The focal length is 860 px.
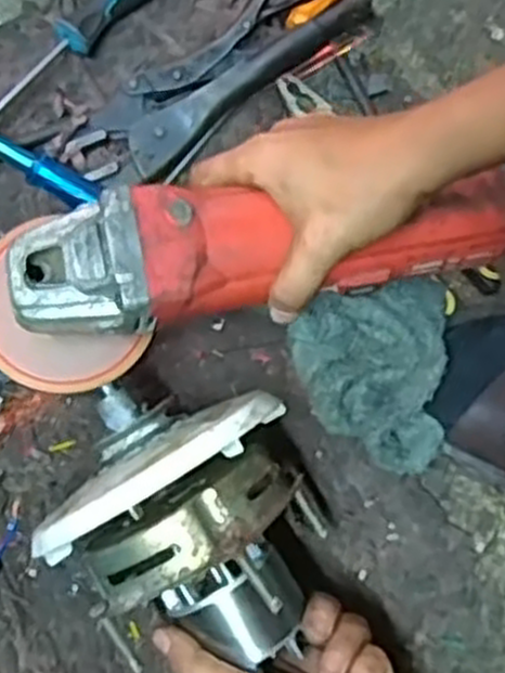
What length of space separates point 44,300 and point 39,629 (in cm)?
22.3

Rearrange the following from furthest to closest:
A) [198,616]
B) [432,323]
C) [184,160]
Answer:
[184,160], [432,323], [198,616]

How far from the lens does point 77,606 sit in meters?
0.530

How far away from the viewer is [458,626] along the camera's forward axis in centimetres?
55.3

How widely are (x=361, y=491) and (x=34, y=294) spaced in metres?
0.253

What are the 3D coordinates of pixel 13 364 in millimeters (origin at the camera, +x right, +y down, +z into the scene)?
(-129, 15, 458)

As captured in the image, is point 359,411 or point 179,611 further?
point 359,411

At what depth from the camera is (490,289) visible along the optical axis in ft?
1.937

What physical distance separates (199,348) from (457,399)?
0.163 metres

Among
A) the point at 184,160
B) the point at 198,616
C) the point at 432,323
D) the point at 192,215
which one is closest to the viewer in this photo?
the point at 192,215

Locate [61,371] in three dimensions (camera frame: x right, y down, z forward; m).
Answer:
(-0.104, 0.018, 0.466)

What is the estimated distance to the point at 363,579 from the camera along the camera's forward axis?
0.548 m

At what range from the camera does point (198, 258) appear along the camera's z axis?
41.0cm

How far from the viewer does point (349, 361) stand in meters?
0.538

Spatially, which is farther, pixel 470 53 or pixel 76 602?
pixel 470 53

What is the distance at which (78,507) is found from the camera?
0.420 meters

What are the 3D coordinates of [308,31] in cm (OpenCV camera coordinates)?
(3.7, -20.4, 56.8)

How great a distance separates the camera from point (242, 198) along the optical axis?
17.01 inches

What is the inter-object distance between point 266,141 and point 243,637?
250mm

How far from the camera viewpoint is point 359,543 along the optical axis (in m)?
0.552

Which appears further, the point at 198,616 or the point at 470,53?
the point at 470,53

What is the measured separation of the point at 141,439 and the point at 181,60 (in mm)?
270

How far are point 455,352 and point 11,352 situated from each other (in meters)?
0.270
